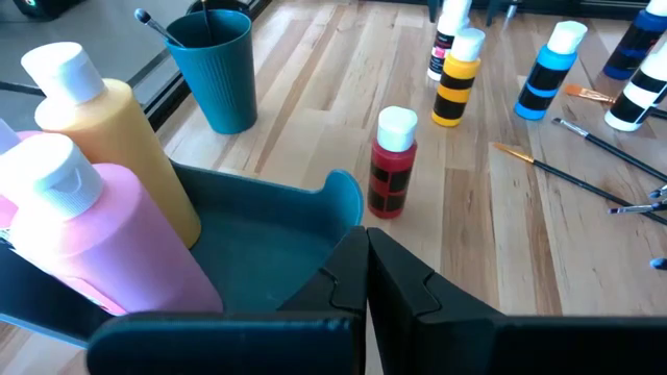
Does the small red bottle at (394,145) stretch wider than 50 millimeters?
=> No
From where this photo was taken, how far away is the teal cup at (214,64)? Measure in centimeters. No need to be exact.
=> Approximately 30 centimeters
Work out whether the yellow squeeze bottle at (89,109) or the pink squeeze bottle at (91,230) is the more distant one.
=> The yellow squeeze bottle
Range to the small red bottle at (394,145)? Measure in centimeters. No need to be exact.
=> Approximately 24 centimeters
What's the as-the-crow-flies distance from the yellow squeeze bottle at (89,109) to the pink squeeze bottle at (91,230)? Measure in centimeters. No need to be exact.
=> Approximately 8 centimeters
